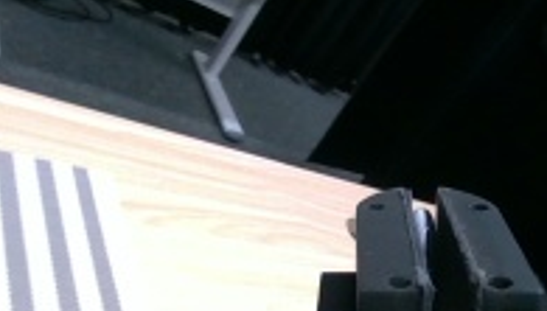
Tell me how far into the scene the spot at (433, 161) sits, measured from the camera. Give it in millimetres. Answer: The spot at (433, 161) sits about 1821 millimetres away.
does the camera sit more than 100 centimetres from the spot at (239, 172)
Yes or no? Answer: No
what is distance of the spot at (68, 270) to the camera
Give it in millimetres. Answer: Roughly 347 millimetres from the viewpoint.
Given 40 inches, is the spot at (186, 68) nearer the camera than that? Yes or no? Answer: No
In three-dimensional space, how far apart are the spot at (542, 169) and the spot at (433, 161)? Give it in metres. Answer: I get 0.35 metres.
